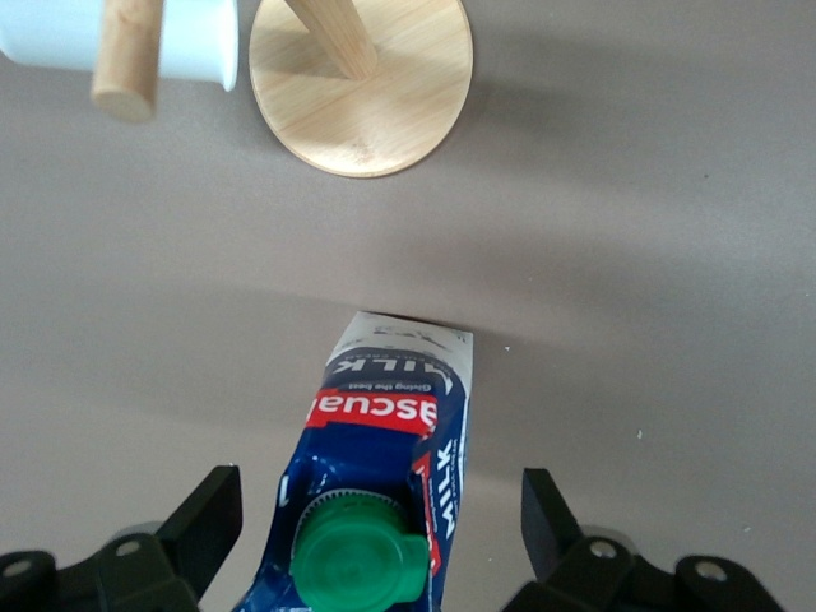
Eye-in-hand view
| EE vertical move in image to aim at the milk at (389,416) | Up |
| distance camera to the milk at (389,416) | 14.7 cm |
